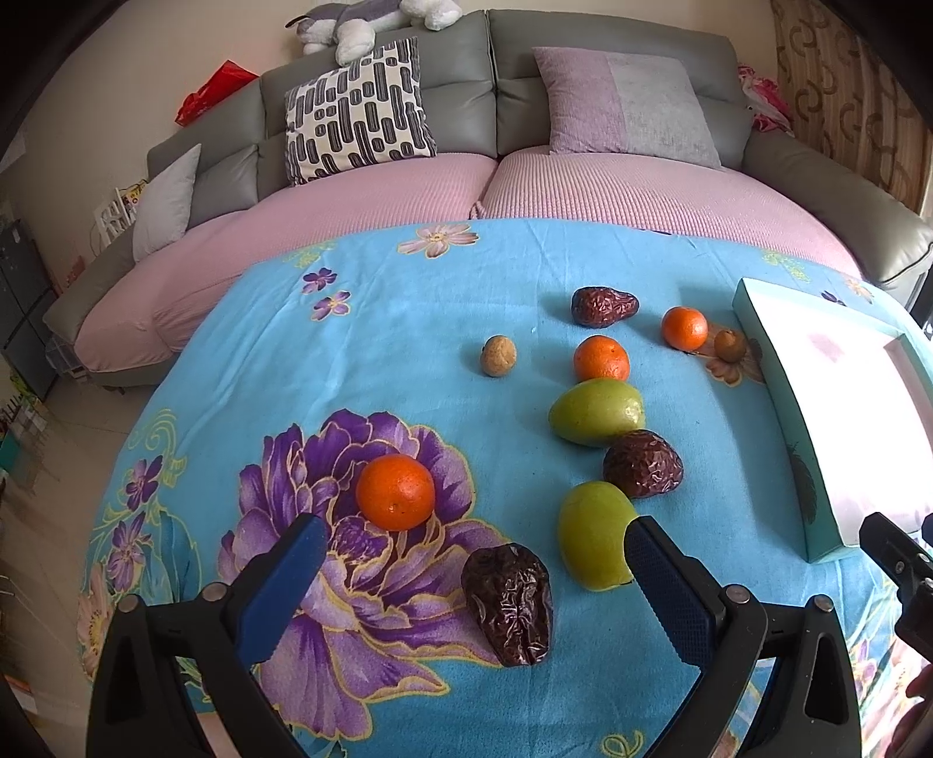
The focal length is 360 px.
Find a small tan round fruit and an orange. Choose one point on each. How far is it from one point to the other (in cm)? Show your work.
Small tan round fruit: at (497, 359), depth ≈ 22.4 cm
Orange: at (393, 485), depth ≈ 16.2 cm
Gap across the image ≈ 8.5 cm
Depth gap = 22.4 − 16.2 = 6.2 cm
Distance = √(gap across the image² + depth gap²) = √(8.5² + 6.2²) = 10.5 cm
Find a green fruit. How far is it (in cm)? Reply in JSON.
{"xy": [594, 411], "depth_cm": 17.6}
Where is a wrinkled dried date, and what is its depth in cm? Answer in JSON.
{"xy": [507, 582], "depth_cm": 13.0}
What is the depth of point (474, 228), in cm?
36.8
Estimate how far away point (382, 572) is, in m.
0.164
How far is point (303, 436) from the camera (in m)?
0.217
